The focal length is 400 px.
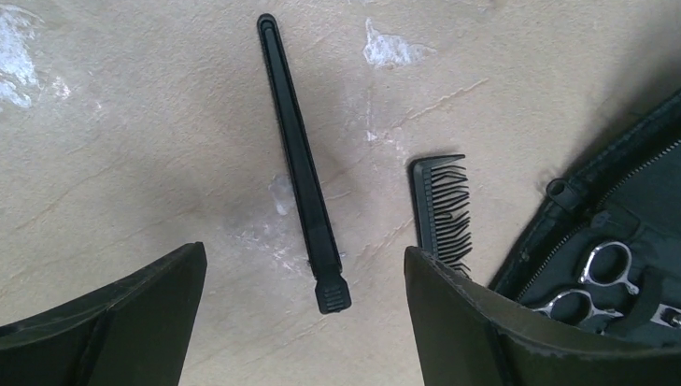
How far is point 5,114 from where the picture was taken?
5.32 inches

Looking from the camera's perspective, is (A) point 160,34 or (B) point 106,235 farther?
(B) point 106,235

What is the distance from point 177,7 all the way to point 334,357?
17.1 centimetres

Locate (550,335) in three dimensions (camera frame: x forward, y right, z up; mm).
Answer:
(71, 36, -25)

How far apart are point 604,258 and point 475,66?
0.122 metres

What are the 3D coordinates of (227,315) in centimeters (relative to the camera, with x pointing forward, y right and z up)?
(18.3, -5.2, -5.6)

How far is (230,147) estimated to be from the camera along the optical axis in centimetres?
15.6

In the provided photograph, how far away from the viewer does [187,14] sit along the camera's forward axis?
0.447 feet

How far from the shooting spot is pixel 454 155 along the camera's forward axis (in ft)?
0.574

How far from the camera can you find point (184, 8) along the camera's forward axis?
136 millimetres

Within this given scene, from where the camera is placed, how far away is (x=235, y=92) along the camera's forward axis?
0.149 metres

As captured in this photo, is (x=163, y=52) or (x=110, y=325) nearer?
(x=110, y=325)

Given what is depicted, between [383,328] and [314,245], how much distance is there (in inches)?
2.77

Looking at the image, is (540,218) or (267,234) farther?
(540,218)

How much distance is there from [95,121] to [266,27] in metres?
0.071

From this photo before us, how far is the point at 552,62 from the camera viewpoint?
171 mm

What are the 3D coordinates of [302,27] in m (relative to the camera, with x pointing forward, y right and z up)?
(0.146, -0.014, 0.061)

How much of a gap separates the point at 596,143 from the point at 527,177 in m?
0.037

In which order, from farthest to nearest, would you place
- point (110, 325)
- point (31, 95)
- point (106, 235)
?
point (106, 235) → point (31, 95) → point (110, 325)

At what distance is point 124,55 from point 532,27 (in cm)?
15.8

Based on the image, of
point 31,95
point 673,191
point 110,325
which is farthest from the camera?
point 673,191

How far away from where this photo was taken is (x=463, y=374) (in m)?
0.088

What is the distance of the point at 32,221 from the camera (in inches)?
5.91
